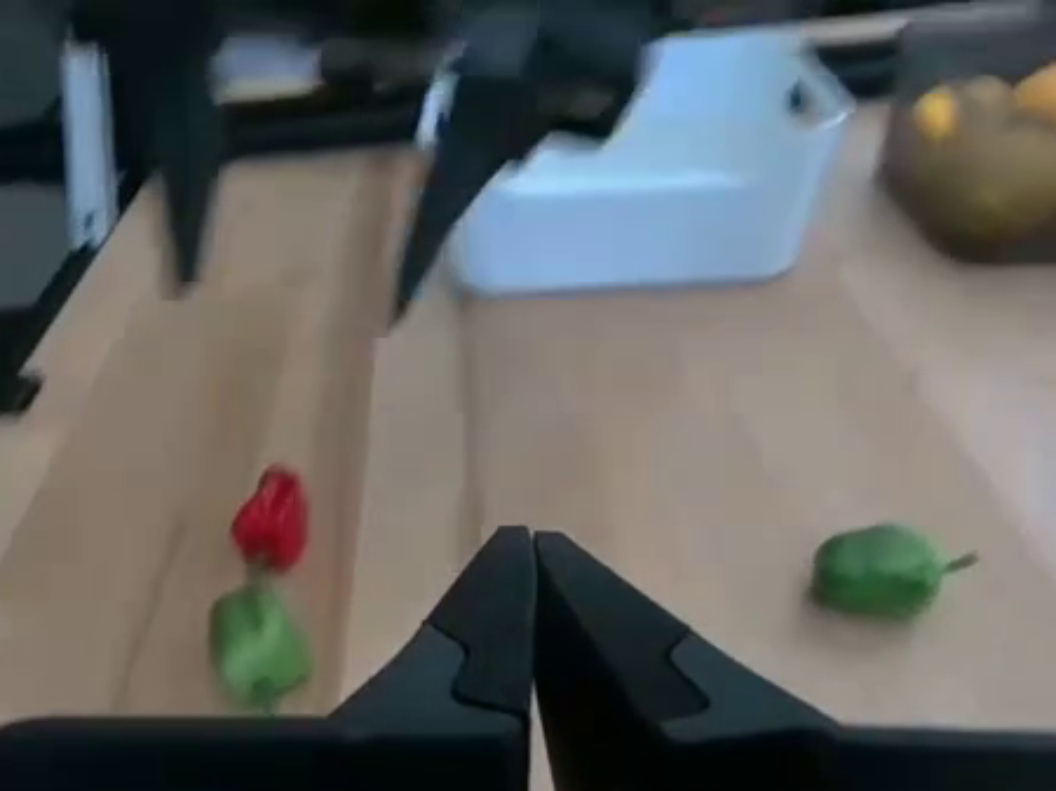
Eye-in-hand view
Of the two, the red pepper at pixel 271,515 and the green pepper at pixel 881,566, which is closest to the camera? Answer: the green pepper
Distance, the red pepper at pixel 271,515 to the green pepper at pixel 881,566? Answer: 20 cm
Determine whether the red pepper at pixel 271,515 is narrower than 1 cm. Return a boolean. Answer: false
